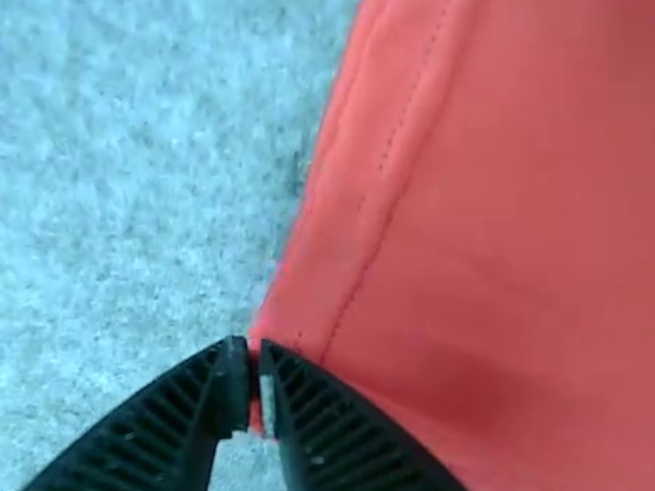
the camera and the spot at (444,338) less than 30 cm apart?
Yes
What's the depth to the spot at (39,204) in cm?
From where the picture was taken, the spot at (39,204) is about 13.3 cm away.
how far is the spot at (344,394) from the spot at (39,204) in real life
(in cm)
In the real scene, the spot at (39,204) and the spot at (344,394) are separated by 7.7 cm, point to point.
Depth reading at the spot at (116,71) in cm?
The estimated depth of the spot at (116,71) from the camera is 12.6 cm.
